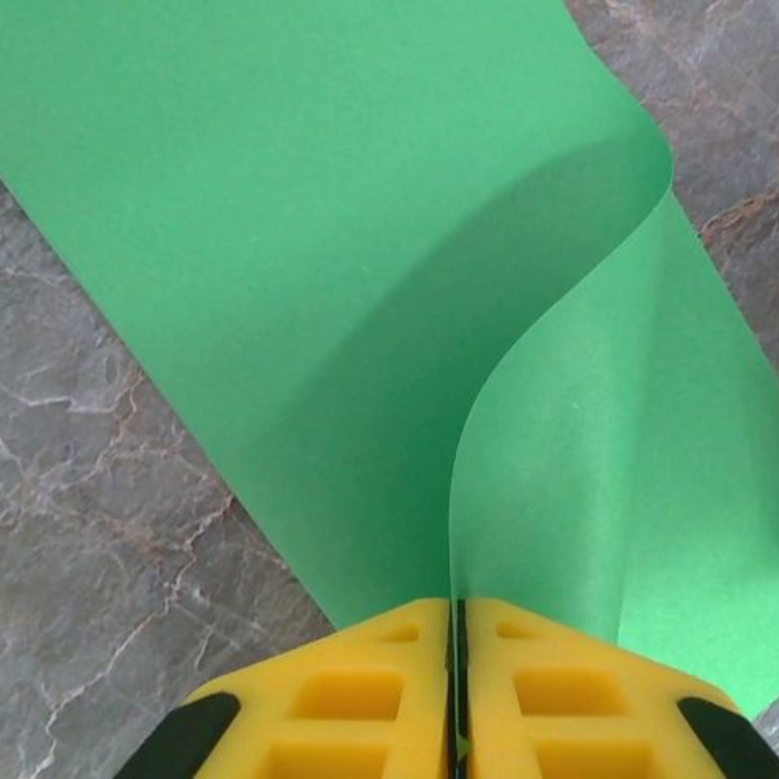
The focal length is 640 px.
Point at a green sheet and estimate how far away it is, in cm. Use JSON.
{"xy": [385, 239], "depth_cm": 10.7}
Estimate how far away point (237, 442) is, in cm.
10.4
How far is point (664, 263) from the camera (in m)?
0.118
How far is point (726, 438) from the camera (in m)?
0.122
